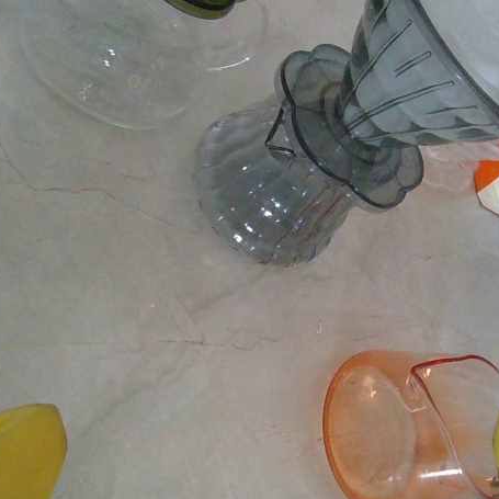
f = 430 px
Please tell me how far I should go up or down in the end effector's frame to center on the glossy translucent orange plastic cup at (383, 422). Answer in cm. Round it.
It's 16 centimeters down.
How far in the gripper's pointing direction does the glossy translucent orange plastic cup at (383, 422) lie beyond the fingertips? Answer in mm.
Roughly 152 millimeters.
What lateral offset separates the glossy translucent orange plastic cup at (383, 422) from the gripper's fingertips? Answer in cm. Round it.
Looks like 7 centimeters right.
